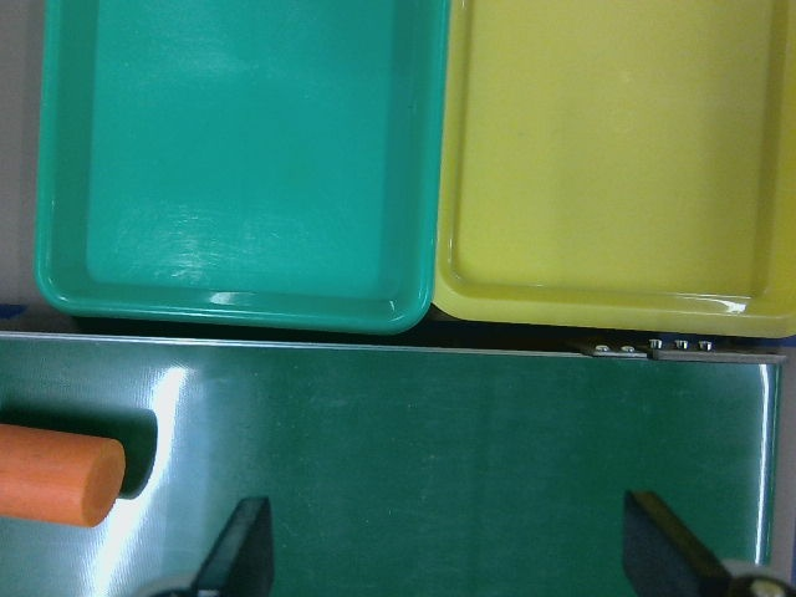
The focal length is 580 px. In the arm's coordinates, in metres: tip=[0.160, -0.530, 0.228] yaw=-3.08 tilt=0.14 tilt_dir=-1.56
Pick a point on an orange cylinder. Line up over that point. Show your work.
Orange cylinder: at (62, 478)
Where the gripper would land: (421, 409)
Offset right in the image ~ -0.184 m
Offset up in the image ~ -0.027 m
Image right, in the arm's axes = (cos(yaw), sin(yaw)) = (cos(-3.08), sin(-3.08)) = (-0.998, -0.062)
Image up, in the arm's axes = (-sin(yaw), cos(yaw)) = (0.062, -0.998)
Move = offset right * image right + offset up * image up = -0.184 * (-0.998, -0.062) + (-0.027) * (0.062, -0.998) = (0.182, 0.038) m
Goal = tip + move = (0.160, -0.530) + (0.182, 0.038) = (0.342, -0.492) m
Distance to move = sqrt(0.182**2 + 0.038**2) = 0.186 m
Lined up already (within 0.02 m)? 0.186 >= 0.02, so no
